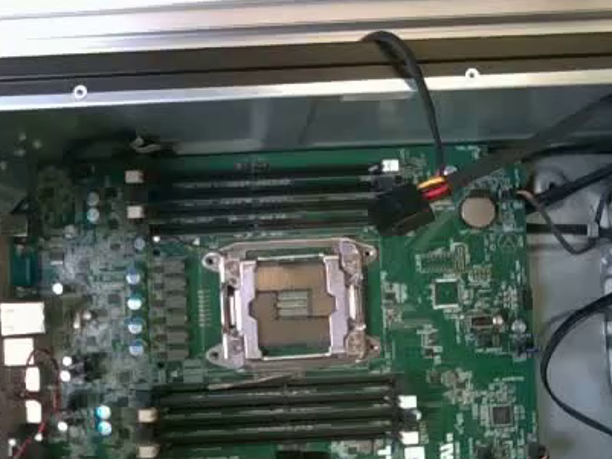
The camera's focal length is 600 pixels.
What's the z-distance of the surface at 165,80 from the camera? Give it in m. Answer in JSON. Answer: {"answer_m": 0.208}
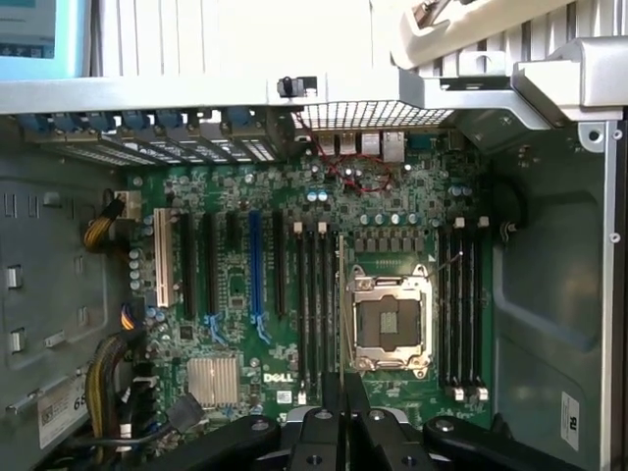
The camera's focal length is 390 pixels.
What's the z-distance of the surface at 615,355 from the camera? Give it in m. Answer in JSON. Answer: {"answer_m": 0.190}
